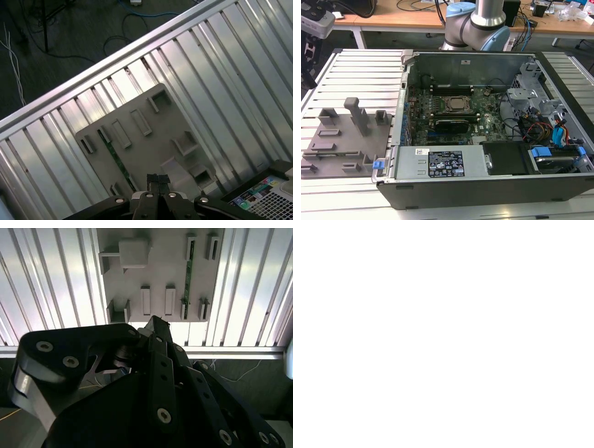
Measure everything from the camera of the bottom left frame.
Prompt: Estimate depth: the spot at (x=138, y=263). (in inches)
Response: 8 in

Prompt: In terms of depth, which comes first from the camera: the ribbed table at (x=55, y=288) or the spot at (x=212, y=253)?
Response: the spot at (x=212, y=253)

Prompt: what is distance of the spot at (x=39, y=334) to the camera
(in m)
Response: 0.08 m

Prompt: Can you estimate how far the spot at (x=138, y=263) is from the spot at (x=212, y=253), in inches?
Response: 6 in

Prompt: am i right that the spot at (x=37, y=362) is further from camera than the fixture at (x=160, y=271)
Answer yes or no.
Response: no

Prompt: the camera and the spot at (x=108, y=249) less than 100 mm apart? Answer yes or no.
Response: no

